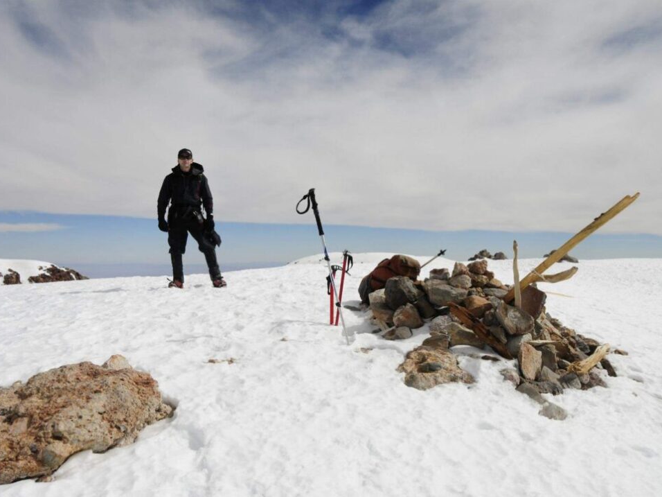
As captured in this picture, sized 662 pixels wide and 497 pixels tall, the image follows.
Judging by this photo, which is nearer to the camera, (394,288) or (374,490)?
(374,490)

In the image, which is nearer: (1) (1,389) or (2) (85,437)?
(2) (85,437)

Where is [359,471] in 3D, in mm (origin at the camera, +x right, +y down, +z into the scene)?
(293, 2235, 3791)

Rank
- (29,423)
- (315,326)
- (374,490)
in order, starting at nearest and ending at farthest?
(374,490) → (29,423) → (315,326)

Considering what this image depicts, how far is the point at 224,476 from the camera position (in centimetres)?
371

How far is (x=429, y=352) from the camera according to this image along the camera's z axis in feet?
20.7

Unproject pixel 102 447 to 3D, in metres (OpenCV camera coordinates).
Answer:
(-2.41, 2.11, 4.10)

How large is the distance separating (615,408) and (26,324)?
421 inches

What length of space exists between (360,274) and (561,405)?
11.4m

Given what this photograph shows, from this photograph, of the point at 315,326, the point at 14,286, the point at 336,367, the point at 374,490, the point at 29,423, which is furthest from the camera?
the point at 14,286

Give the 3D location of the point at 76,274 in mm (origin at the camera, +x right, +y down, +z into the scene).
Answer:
(-24087, 2461, 36920)

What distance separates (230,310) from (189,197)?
153 inches

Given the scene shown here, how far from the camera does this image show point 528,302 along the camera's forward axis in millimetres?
6723

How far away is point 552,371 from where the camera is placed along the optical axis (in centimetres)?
593

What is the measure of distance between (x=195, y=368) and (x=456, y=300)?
4929 millimetres

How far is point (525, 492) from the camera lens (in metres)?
3.57

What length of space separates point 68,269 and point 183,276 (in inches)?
1355

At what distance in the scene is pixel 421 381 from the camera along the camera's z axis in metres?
5.55

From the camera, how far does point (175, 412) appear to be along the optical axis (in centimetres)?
479

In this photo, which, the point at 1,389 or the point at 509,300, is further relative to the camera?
the point at 509,300

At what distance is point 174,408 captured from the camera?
4.94m

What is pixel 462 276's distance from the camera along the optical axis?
8.35 meters

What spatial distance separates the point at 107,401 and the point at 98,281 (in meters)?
12.6
